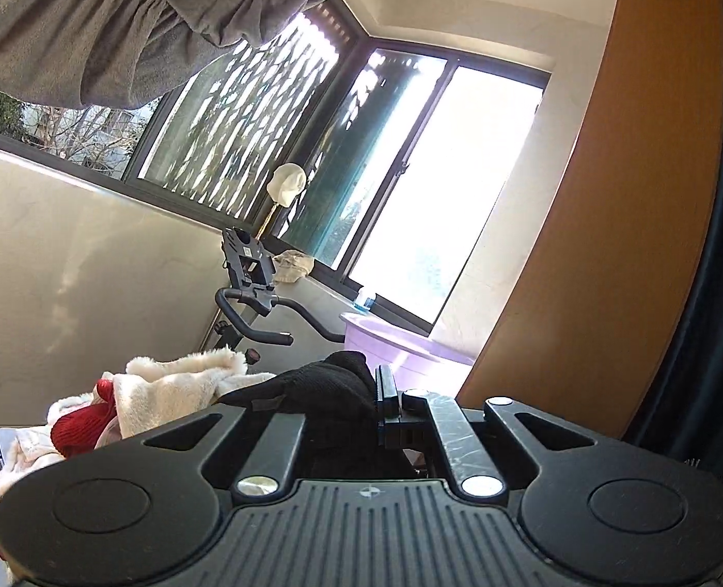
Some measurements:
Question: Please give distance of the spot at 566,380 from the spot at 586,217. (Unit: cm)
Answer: 28.4 cm

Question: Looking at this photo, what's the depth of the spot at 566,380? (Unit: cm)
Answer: 56.8 cm

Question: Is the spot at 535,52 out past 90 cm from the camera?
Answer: Yes

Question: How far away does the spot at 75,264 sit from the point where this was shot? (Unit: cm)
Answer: 105.7 cm

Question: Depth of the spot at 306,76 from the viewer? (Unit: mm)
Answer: 1663 mm

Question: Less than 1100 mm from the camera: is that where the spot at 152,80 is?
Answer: Yes

